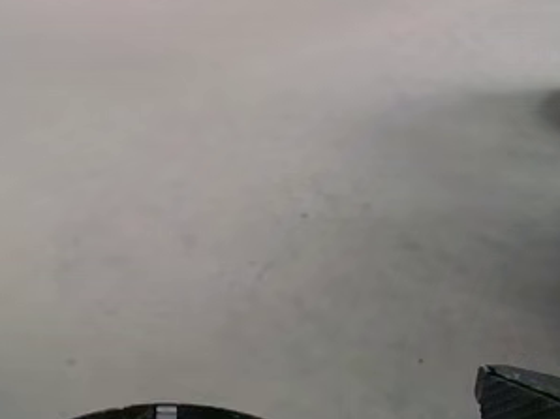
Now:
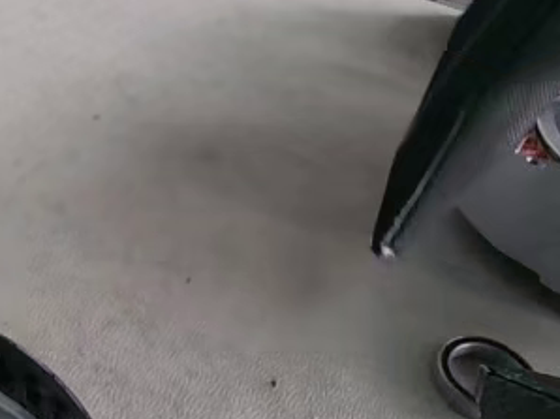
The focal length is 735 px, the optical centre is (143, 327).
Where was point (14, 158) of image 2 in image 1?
[247, 259]
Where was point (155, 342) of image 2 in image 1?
[407, 416]
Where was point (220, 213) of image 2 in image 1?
[435, 297]
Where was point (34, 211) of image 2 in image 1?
[277, 305]
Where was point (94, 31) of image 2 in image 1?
[281, 134]
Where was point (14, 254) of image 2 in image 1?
[271, 345]
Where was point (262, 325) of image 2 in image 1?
hidden
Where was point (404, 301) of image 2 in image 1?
out of view
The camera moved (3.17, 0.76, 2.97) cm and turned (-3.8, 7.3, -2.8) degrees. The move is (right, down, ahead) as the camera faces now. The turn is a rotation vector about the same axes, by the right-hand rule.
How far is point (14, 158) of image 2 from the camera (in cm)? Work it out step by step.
In image 1: (247, 259)
Lens distortion: small
With the camera's turn undone = (247, 259) rotated by (3.8, -7.3, 2.8) degrees = (158, 213)
Parallax in x = 158 - 14 = 144 px
Pixels from centre = 158 - 143 = 15 px
Depth = (focal length * move right - pixels from centre * move ahead) / parallax = (735 * 3.17 - 15 * 2.97) / 144 = (2329.95 - 44.55) / 144 = 2285.4 / 144 = 15.9 cm
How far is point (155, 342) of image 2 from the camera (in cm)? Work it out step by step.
In image 1: (407, 416)
Lens distortion: small
With the camera's turn undone = (407, 416) rotated by (3.8, -7.3, 2.8) degrees = (301, 375)
Parallax in x = 301 - 155 = 146 px
Pixels from centre = 301 - 143 = 158 px
Depth = (focal length * move right - pixels from centre * move ahead) / parallax = (735 * 3.17 - 158 * 2.97) / 146 = (2329.95 - 469.26) / 146 = 1860.69 / 146 = 12.7 cm
